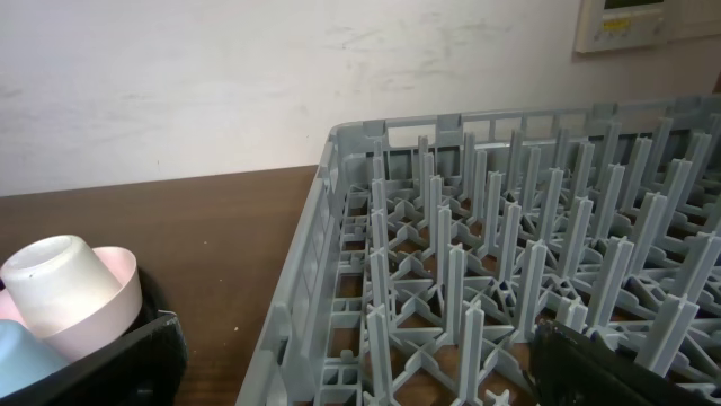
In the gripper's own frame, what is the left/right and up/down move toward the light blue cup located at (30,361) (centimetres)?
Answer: 21.0 centimetres left, 11.9 centimetres down.
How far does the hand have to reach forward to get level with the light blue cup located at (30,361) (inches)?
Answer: About 3.8 inches.
